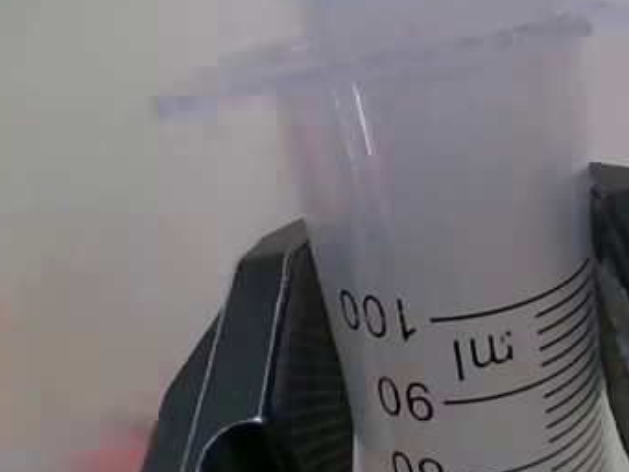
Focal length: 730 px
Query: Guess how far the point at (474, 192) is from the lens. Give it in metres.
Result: 0.069 metres from the camera.
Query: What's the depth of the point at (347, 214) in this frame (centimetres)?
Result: Approximately 7.4 centimetres.
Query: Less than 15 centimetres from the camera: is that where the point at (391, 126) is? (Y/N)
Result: Y
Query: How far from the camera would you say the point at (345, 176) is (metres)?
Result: The point at (345, 176) sits about 0.072 metres away.
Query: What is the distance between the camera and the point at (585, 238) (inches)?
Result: The camera is 3.0 inches from the point at (585, 238).
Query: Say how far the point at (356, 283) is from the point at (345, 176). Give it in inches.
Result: Close to 0.5 inches.
